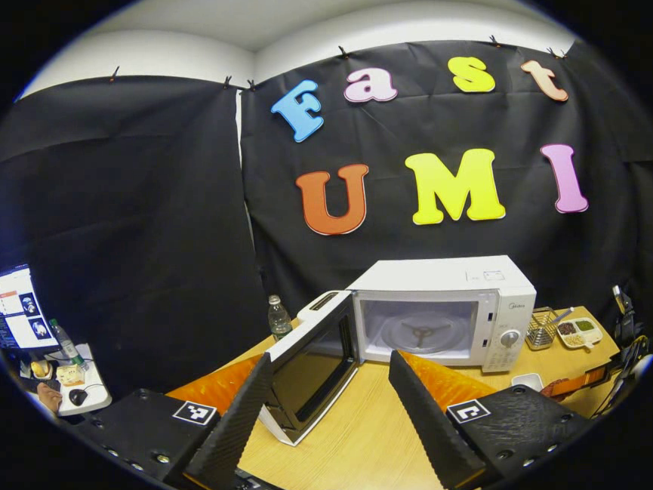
nearest to cam (pixel [178, 198]|the white microwave at [459, 310]): The white microwave at [459, 310].
estimated 3D distance, pixel [199, 140] to the white microwave at [459, 310]: 120 cm.
depth to pixel [378, 229]: 86 cm.
depth at pixel [432, 312]: 62 cm.
